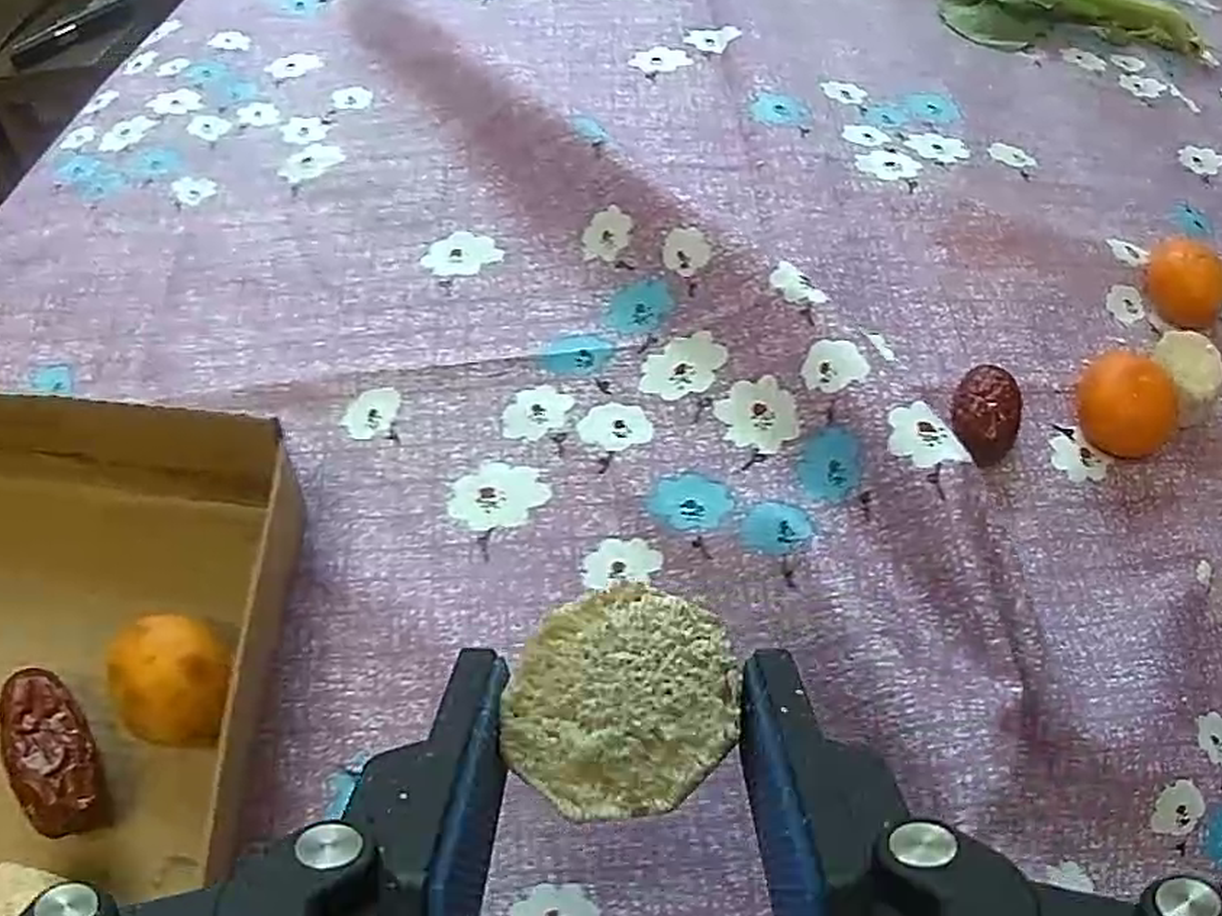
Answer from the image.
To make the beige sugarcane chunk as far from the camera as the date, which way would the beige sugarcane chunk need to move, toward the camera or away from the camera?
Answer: Away from the camera
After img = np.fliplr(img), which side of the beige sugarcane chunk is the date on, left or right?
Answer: Right
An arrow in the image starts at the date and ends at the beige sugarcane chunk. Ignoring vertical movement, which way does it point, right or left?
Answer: Right
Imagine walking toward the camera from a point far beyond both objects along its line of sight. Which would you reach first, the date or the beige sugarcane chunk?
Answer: The date
